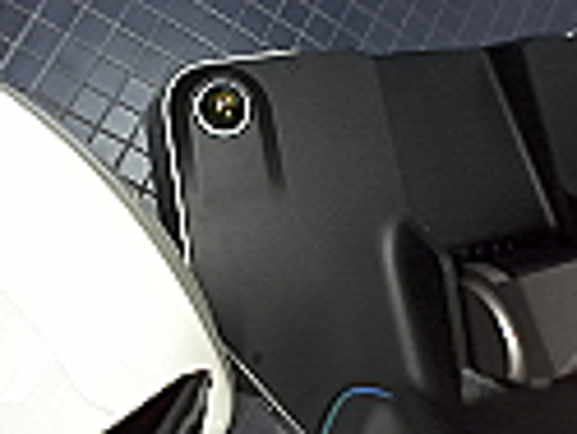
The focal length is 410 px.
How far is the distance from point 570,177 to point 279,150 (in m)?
0.330

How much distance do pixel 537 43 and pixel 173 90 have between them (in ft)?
1.408

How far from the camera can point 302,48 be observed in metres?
0.726

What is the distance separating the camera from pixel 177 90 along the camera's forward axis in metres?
0.389

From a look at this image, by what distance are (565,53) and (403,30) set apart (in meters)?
0.329

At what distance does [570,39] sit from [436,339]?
0.411 meters

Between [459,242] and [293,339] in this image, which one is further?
[459,242]

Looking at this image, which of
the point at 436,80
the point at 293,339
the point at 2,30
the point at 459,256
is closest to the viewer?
the point at 293,339

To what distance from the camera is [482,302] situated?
0.349 meters

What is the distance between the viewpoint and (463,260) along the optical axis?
45.5cm

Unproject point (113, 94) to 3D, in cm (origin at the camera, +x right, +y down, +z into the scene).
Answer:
(-27.7, -19.3, 64.0)

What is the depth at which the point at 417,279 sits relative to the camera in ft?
1.277

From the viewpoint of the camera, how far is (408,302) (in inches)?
15.47

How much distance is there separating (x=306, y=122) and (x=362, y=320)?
20.1 cm

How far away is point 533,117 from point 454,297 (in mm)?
264

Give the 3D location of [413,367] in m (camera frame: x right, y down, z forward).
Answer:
(0.116, 0.141, 0.389)

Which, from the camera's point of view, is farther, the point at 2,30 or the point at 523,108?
the point at 2,30

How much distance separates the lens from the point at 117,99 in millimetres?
642

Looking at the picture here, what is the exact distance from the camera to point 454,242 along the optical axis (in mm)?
457

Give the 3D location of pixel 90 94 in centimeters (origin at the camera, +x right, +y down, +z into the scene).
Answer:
(-31.0, -19.1, 63.2)

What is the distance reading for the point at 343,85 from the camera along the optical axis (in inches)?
17.15

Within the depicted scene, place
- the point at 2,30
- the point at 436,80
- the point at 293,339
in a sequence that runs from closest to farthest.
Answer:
the point at 293,339
the point at 436,80
the point at 2,30

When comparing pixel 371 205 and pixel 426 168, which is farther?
pixel 426 168
